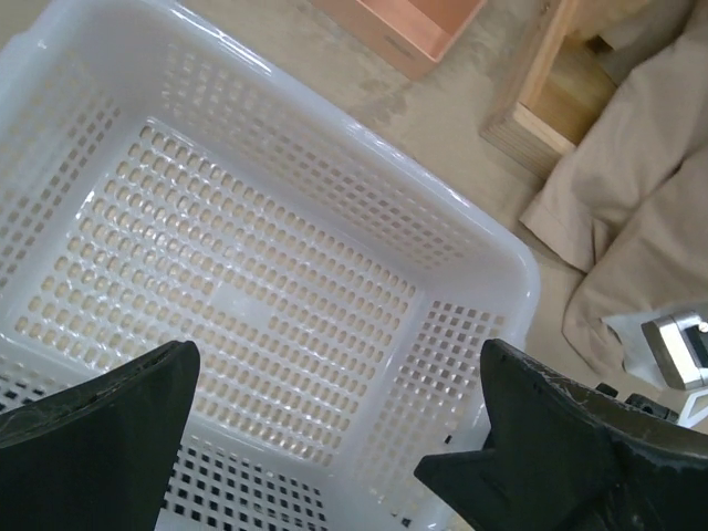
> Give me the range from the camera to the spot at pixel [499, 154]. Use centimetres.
45.8 cm.
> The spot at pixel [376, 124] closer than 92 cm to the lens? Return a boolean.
True
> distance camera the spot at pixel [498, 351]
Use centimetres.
13.0 cm.
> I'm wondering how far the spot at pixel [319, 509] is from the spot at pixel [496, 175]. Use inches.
13.1 in.
